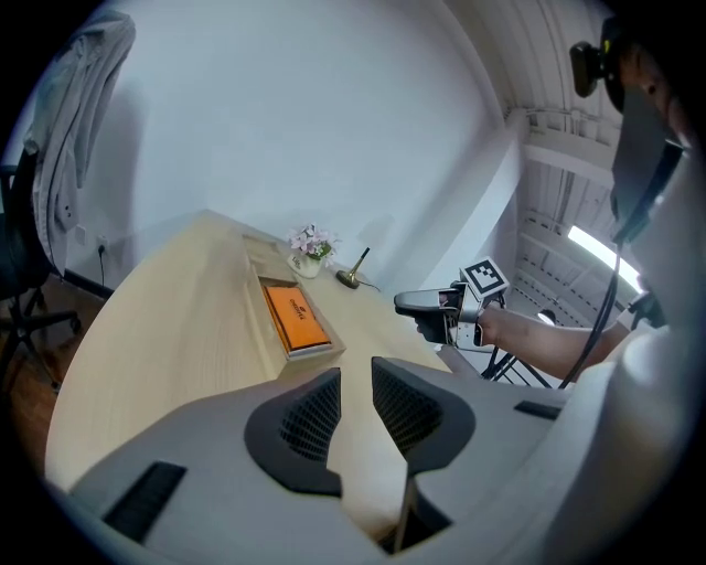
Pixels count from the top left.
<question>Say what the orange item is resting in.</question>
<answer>The orange item is in a shallow, light-colored box on the table.</answer>
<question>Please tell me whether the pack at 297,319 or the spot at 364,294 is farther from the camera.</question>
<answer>The spot at 364,294</answer>
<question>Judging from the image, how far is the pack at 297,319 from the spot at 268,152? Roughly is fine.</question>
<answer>Approx. 74 centimetres</answer>
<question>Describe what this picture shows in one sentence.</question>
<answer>A fisheye view past a gripper's two dark jaws shows a light wooden table with an orange pack in a shallow box, a small pot of flowers and a person's arm with a device at the hand.</answer>
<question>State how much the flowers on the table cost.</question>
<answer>Can't tell from the photo.</answer>
